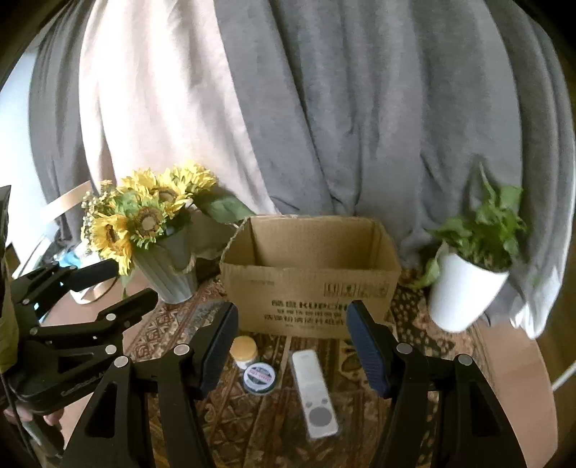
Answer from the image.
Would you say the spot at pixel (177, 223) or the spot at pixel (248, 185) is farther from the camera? spot at pixel (248, 185)
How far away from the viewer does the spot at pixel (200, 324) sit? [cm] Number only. 37
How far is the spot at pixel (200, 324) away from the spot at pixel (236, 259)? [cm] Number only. 15
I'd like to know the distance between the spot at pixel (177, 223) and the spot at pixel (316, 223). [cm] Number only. 24
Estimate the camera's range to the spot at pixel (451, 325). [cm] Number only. 30
